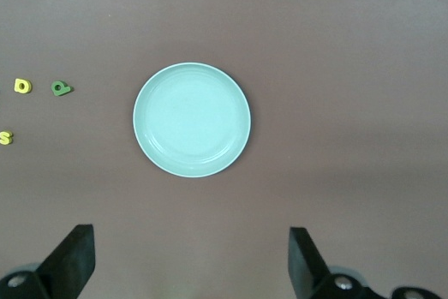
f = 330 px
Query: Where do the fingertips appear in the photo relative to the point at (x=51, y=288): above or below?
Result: In the photo, the fingertips are above the point at (x=51, y=288).
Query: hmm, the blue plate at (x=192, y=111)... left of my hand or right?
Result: Left, as far as I can tell.
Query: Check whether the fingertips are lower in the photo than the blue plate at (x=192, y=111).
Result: Yes.
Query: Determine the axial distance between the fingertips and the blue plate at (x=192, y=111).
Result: Close to 419 mm.
